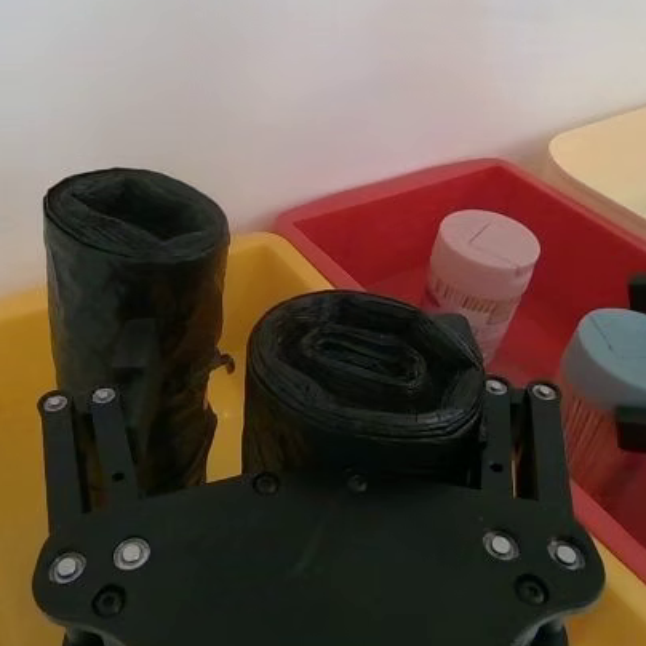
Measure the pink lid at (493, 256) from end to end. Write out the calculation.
Actual span ≈ 4.8 cm
Endpoints: (436, 238), (531, 268)
Span in the image = √((531 - 436)² + (268 - 238)²) = 100 px
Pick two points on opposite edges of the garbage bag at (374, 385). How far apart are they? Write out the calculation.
Actual span ≈ 5.3 cm
Endpoints: (247, 379), (482, 391)
Span in the image = √((482 - 247)² + (391 - 379)²) = 235 px
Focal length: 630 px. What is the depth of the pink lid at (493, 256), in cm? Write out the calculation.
Depth = focal length · actual span / span in the image = 630 · 4.8 / 100 = 30.2 cm
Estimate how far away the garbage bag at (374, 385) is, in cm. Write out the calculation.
Depth = focal length · actual span / span in the image = 630 · 5.3 / 235 = 14.2 cm
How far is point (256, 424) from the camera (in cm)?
14.2
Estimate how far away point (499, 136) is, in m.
0.427
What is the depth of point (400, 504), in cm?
11.3
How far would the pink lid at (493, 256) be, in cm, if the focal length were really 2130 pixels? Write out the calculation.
Depth = focal length · actual span / span in the image = 2130 · 4.8 / 100 = 102.2 cm
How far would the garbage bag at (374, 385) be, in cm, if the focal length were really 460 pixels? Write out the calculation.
Depth = focal length · actual span / span in the image = 460 · 5.3 / 235 = 10.4 cm
